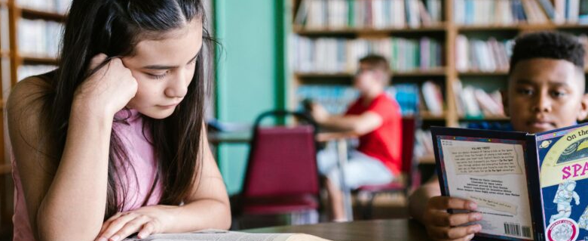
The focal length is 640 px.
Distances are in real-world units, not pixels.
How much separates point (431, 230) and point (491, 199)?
4.7 inches

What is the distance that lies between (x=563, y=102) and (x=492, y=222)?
2.12 ft

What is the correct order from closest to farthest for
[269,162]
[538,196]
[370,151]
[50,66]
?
[538,196] < [269,162] < [370,151] < [50,66]

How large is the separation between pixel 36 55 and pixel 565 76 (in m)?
3.66

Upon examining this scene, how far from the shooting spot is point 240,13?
5.14 metres

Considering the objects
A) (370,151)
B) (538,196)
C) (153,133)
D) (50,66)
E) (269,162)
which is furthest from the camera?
(50,66)

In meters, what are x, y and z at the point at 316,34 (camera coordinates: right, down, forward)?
(0.19, -0.71, 5.27)

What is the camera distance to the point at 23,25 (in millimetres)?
4199

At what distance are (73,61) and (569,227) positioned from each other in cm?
82

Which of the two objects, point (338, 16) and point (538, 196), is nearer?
point (538, 196)

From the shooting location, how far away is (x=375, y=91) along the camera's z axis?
4.06 m

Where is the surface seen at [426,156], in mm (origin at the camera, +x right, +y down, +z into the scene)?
(1030, 282, 4916)

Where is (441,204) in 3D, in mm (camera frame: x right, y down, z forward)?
(243, 138, 1040)

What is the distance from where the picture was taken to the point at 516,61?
163 cm

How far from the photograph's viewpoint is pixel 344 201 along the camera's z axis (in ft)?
11.7

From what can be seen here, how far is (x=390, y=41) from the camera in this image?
16.3 feet

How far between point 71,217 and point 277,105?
4.35 m

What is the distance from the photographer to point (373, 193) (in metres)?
3.60

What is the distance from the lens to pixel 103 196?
946mm

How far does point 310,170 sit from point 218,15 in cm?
253

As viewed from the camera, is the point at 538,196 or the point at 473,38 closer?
the point at 538,196

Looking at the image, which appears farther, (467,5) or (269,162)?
(467,5)

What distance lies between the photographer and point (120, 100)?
0.96 metres
